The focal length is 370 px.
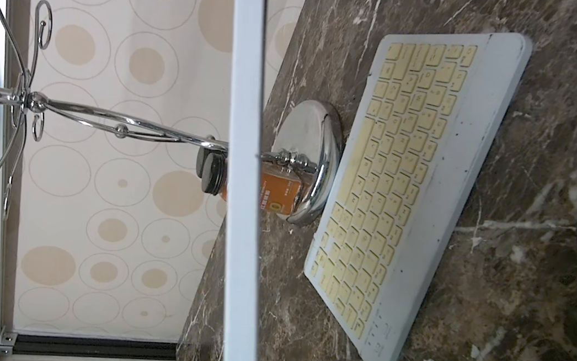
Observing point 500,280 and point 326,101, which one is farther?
point 326,101

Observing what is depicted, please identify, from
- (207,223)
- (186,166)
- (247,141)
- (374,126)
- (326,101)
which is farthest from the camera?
(207,223)

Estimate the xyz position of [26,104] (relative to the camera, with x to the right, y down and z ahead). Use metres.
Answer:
(-0.253, -0.068, 0.324)

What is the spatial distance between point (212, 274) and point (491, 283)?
0.587 metres

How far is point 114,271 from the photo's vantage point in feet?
2.569

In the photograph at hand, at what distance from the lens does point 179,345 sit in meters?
0.886

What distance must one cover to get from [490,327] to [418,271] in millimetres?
56

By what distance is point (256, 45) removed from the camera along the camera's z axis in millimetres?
82

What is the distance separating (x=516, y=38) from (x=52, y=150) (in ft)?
2.195

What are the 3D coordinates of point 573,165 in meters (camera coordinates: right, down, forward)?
(0.146, -0.007, 0.215)

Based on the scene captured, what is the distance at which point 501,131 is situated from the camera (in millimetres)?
255

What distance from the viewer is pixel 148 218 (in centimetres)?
74.3

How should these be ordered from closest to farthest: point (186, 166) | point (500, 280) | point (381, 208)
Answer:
point (500, 280)
point (381, 208)
point (186, 166)

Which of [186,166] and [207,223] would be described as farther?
[207,223]

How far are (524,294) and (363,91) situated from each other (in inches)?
9.10

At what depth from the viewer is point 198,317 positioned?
0.781 m

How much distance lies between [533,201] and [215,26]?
0.513m

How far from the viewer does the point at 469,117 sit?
10.67 inches

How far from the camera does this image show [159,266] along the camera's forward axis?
81.2 centimetres

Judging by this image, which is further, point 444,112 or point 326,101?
point 326,101

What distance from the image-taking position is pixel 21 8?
0.490m

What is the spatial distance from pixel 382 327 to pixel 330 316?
7.9cm

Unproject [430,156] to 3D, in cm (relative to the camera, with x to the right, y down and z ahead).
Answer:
(10.4, -1.7, 29.6)
